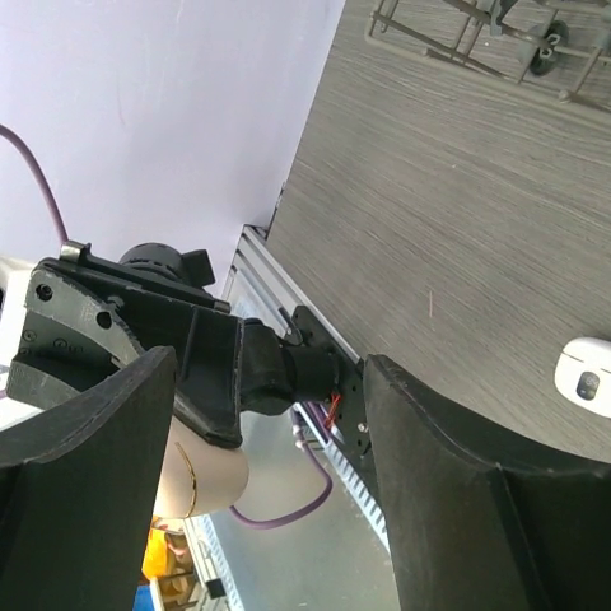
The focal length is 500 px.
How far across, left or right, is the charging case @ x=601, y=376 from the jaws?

8.0 in to the right

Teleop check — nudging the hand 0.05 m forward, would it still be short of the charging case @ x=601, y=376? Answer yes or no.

yes

